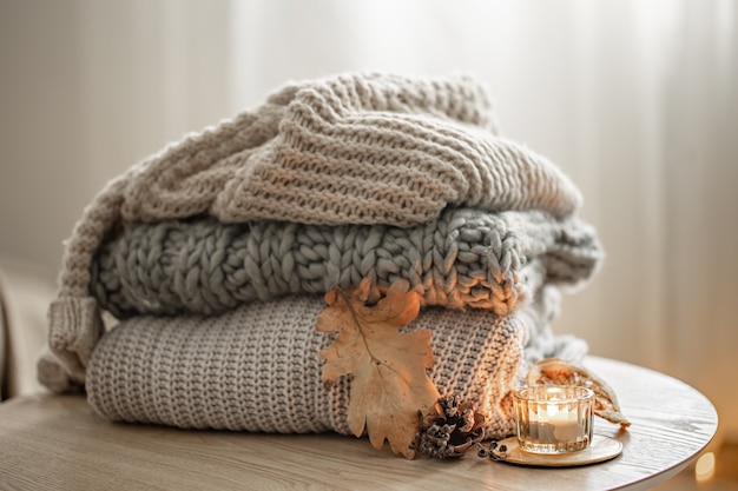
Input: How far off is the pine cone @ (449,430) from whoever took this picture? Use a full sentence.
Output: Relative to the camera, the pine cone @ (449,430) sits at a depth of 96.4 cm.
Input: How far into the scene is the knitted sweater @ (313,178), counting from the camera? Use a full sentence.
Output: In camera coordinates, the knitted sweater @ (313,178) has a depth of 105.4 cm.
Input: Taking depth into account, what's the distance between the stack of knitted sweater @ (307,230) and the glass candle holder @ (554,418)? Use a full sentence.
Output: From the stack of knitted sweater @ (307,230) to the glass candle holder @ (554,418) it is 26.3 cm.
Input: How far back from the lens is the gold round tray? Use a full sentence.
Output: The z-distance from the camera to the gold round tray is 94.2 cm.
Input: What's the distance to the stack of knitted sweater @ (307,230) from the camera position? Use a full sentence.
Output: The camera sees the stack of knitted sweater @ (307,230) at a depth of 106.8 cm.
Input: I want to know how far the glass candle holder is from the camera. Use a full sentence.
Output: The distance from the camera to the glass candle holder comes out to 95.8 cm.
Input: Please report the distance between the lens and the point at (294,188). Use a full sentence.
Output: From where the picture was taken, the point at (294,188) is about 105.3 cm away.
